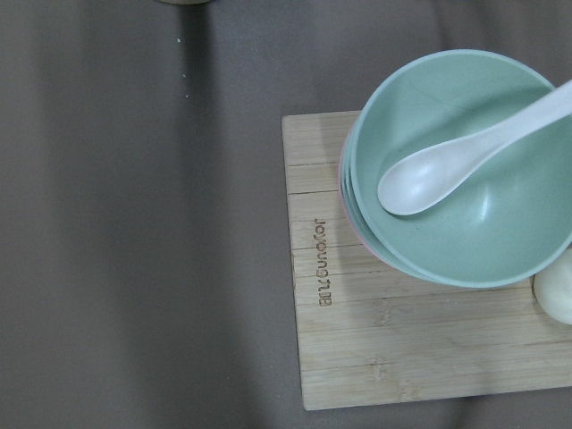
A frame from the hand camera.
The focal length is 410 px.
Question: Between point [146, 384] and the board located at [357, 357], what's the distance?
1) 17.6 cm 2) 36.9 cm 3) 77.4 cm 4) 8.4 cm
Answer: 1) 17.6 cm

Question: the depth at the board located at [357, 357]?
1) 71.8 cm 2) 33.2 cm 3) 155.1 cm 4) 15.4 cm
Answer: 2) 33.2 cm

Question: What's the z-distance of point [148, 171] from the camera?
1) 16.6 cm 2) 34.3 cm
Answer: 2) 34.3 cm

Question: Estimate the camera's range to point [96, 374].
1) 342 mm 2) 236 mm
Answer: 1) 342 mm

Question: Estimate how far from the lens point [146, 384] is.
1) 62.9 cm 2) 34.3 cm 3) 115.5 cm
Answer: 2) 34.3 cm

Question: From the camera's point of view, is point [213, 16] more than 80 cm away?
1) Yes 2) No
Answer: 2) No

